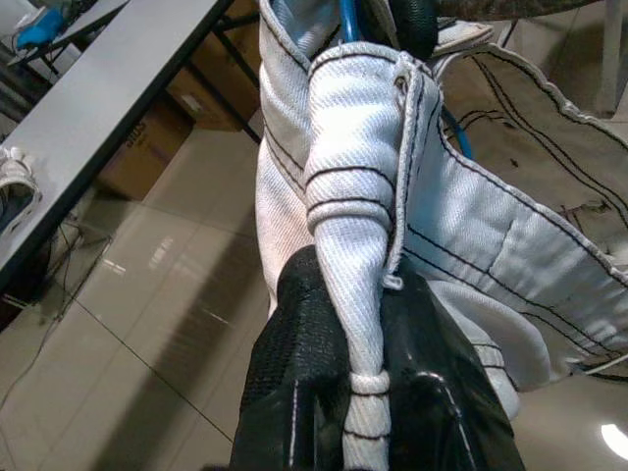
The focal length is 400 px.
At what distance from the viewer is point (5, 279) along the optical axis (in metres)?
0.546

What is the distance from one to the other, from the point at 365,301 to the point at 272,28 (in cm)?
6.9

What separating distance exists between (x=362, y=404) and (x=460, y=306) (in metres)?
0.054

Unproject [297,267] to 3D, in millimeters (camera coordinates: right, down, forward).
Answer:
(-4, 6, 73)

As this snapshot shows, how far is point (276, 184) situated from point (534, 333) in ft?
0.281

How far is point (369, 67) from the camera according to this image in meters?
0.074

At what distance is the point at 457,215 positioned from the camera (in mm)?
100

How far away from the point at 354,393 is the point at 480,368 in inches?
0.80

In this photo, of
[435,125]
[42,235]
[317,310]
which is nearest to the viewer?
[317,310]

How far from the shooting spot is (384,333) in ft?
0.210

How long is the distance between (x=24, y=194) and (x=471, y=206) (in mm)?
708

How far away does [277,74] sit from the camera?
0.315 feet

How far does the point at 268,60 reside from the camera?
9.8 cm

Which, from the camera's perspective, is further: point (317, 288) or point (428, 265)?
point (428, 265)

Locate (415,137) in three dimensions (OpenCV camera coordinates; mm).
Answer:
(19, -19, 76)

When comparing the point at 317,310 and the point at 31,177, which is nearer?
the point at 317,310

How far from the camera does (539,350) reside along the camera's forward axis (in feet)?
0.378

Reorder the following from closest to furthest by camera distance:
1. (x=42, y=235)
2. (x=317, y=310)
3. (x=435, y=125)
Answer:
(x=317, y=310) → (x=435, y=125) → (x=42, y=235)

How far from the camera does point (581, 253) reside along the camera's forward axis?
0.111 metres

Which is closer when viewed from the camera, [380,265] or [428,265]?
[380,265]

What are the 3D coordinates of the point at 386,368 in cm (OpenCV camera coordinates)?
(1.1, 2.0, 6.1)

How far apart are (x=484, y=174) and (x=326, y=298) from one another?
0.185 ft

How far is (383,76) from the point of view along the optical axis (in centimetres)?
7.4
